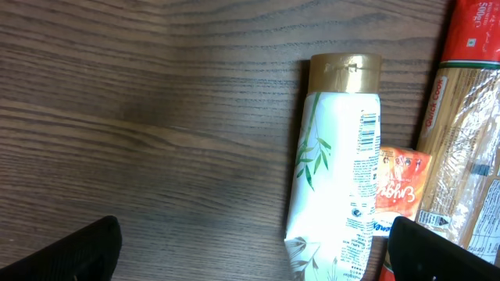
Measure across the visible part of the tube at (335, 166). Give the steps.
True span ~ 5.7 cm
Endpoints: (295, 164), (376, 170)
Span in the image = sqrt((376 - 295)**2 + (170 - 164)**2) = 81 px
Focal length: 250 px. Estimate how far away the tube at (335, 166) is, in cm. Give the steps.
Distance from the camera = focal length * true span / span in the image = 250 * 5.7 / 81 = 17.6 cm
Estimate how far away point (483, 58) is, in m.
0.188
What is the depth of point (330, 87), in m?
0.169
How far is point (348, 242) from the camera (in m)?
0.187
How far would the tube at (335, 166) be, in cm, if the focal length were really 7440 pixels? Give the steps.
Distance from the camera = focal length * true span / span in the image = 7440 * 5.7 / 81 = 523.6 cm
